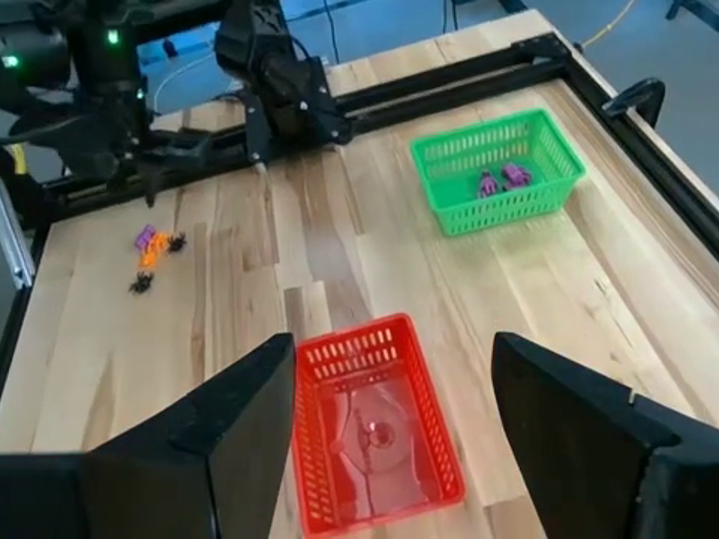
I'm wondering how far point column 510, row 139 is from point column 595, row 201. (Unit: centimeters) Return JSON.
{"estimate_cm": 11.5}

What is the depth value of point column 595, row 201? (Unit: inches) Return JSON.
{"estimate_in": 20.1}

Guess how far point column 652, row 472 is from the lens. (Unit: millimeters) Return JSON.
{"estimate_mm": 57}

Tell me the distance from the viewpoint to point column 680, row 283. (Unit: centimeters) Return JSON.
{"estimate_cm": 43.8}

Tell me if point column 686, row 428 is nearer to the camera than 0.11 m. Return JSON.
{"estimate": true}

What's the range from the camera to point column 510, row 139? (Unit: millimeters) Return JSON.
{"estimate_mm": 550}

